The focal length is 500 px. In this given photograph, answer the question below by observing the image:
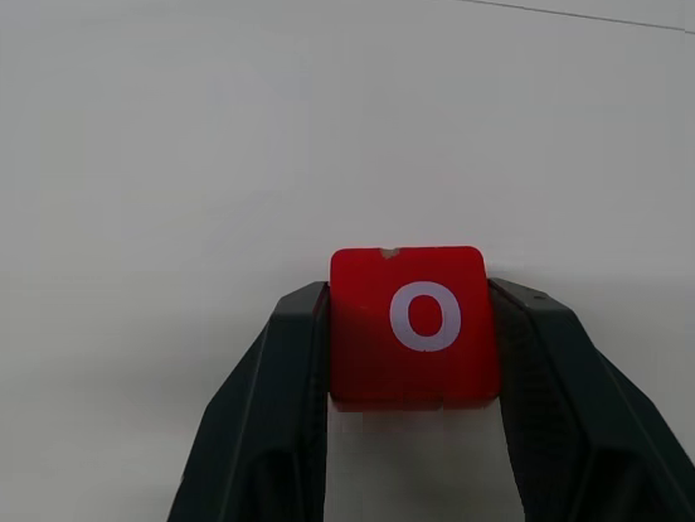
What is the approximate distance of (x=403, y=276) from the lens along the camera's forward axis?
9.3 centimetres

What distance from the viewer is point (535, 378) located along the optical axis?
2.77 inches

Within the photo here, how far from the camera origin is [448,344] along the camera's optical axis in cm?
8.8

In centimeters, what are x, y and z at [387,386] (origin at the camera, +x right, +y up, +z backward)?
(0.7, -2.2, -8.6)

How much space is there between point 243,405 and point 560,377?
0.041 meters

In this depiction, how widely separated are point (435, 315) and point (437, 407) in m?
0.016

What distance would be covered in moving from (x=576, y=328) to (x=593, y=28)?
0.145 metres

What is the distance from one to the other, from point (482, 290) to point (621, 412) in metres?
0.034

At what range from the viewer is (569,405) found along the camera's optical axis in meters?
0.062

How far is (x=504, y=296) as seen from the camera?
85 millimetres

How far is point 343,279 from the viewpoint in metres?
0.094

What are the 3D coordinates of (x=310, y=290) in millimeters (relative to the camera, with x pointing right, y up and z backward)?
(-7, -5, -90)

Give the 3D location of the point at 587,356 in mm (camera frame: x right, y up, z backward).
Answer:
(33, -13, -67)

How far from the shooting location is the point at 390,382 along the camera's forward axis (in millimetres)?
86

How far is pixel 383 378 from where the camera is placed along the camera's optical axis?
0.087 metres

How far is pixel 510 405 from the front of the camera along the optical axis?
81mm

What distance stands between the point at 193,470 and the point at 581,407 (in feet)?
0.157
